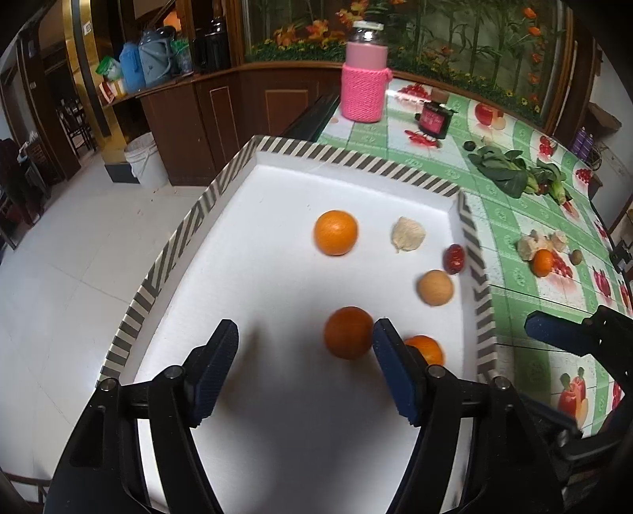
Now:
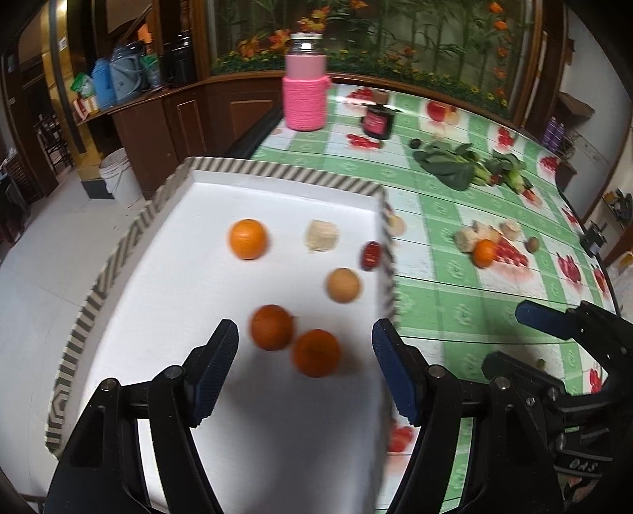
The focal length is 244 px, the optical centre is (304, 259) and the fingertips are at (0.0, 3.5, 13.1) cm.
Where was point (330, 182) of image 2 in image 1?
[410, 178]
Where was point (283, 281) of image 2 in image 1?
[372, 281]
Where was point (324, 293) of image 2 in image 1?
[415, 295]
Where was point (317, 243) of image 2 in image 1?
[405, 242]
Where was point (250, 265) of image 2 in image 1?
[336, 262]
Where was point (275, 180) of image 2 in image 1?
[353, 170]
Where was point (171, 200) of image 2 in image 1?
[234, 182]
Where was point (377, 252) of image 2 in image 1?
[461, 256]
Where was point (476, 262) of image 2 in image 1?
[535, 271]
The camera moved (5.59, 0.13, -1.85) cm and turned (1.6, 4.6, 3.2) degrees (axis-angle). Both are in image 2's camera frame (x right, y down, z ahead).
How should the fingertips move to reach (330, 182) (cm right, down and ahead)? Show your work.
Same point in image 1: (410, 178)
Lens distortion: too large to triangulate
Depth by eye: about 24.5 cm
Right of the camera: about 2.7 cm
Down from the camera: about -8.0 cm
Offset = (right, down, depth) - fingertips = (2.7, -8.0, 24.5) - (0.0, 3.5, 13.1) = (2.7, -11.5, 11.4) cm
Between the fingers? no
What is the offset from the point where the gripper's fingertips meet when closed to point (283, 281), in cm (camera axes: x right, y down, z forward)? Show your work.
Same point in image 1: (372, 281)
Lens distortion: small
Corrected for the turn = (372, 281) rotated by (-1.6, -4.6, -3.2) degrees = (353, 284)
Disparity in x = 353 - 283 = 70 px
Pixels from centre = 353 - 304 = 49 px
Depth = (focal length * move right - pixels from centre * move ahead) / disparity = (244 * 5.59 - 49 * (-1.85)) / 70 = (1363.96 - (-90.65)) / 70 = 1454.61 / 70 = 20.8 cm
Right of the camera = (x - centre x) * depth / focal length = (283 - 304) * 20.8 / 244 = -1.8 cm
Down from the camera = (y - centre y) * depth / focal length = (281 - 259) * 20.8 / 244 = 1.9 cm
Offset = (right, down, depth) - fingertips = (-1.8, 1.9, 20.8) - (0.0, 3.5, 13.1) = (-1.8, -1.6, 7.7) cm
Between the fingers? no
